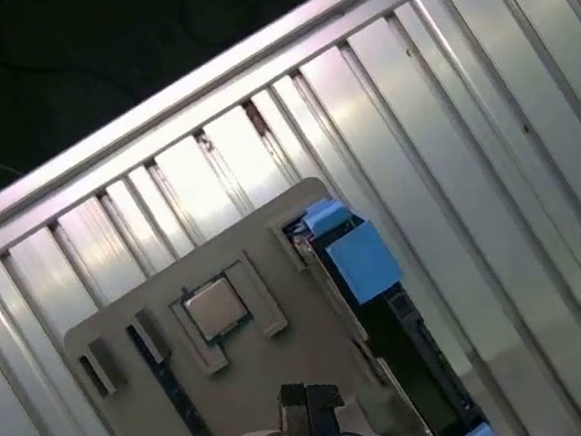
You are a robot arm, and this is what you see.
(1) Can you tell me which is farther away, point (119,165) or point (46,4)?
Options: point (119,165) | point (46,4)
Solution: point (46,4)
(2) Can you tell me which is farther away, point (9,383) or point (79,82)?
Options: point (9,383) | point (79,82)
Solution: point (79,82)
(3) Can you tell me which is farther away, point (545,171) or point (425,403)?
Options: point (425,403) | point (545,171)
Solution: point (545,171)
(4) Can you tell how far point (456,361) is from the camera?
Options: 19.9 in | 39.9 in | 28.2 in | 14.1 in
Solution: 14.1 in
